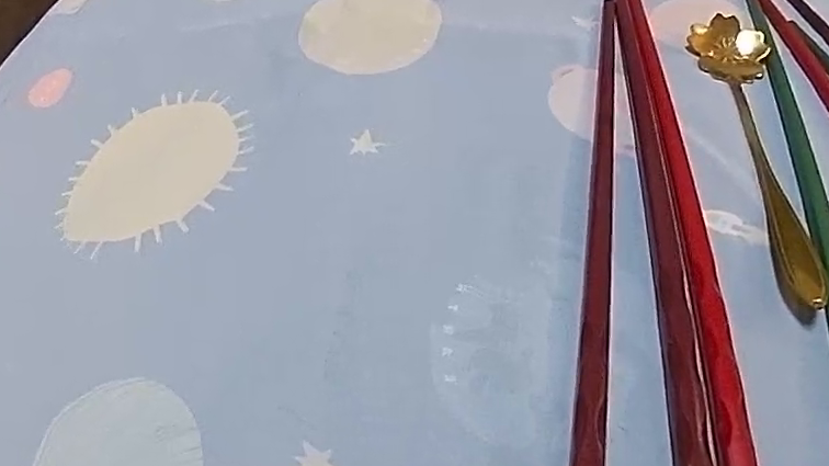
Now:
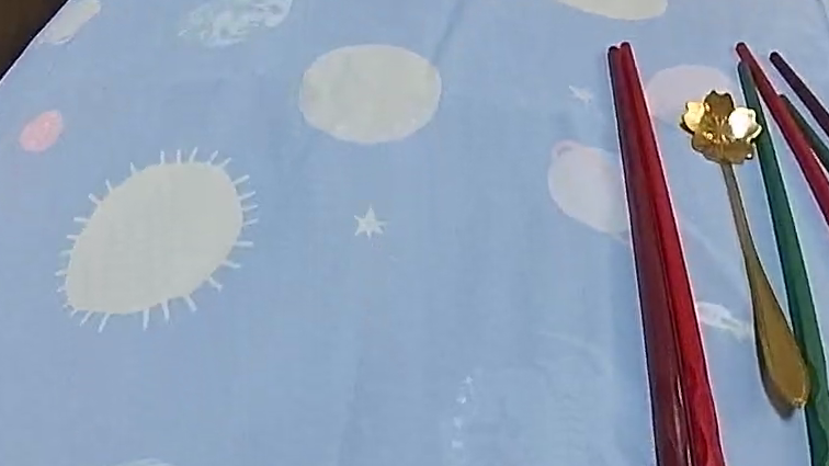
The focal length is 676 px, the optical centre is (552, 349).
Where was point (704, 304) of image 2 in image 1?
[713, 211]
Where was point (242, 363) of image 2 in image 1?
[232, 280]
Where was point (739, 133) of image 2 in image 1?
[746, 52]
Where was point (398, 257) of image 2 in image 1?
[393, 173]
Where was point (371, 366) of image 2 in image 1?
[361, 276]
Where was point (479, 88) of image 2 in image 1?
[480, 20]
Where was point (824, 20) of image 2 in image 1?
out of view
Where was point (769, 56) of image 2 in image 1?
out of view
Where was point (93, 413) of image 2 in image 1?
[82, 338]
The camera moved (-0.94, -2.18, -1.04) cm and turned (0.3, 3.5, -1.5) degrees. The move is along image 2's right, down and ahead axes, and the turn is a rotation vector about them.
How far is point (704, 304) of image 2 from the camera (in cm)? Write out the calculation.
Match in image 1: (713, 211)
Lens distortion: small
With the camera's turn undone = (713, 211) rotated by (-0.3, -3.5, 1.5) degrees = (673, 220)
Parallax in y = 220 - 304 = -84 px
Pixels from centre = 220 - 349 = -129 px
Depth = (focal length * move down - pixels from centre * move ahead) / parallax = (676 * (-2.18) - (-129) * (-1.04)) / (-84) = (-1473.68 - 134.16) / (-84) = -1607.84 / (-84) = 19.1 cm
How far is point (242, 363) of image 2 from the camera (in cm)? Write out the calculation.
Match in image 1: (232, 280)
Lens distortion: too large to triangulate
Depth: about 15.7 cm
